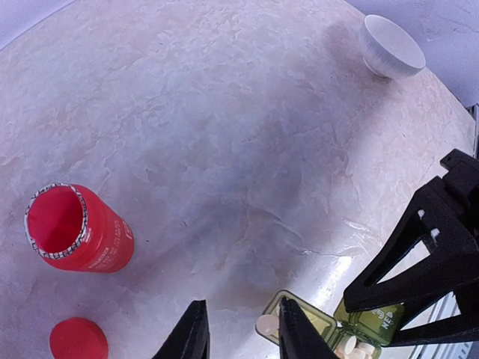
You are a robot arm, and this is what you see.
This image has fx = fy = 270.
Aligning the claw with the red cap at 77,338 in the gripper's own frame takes 13.4 centimeters left and 9.9 centimeters down.
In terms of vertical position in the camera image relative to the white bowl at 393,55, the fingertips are further down.
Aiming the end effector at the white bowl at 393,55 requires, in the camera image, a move up.
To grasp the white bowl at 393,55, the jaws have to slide right.
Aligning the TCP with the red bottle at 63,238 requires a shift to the left.
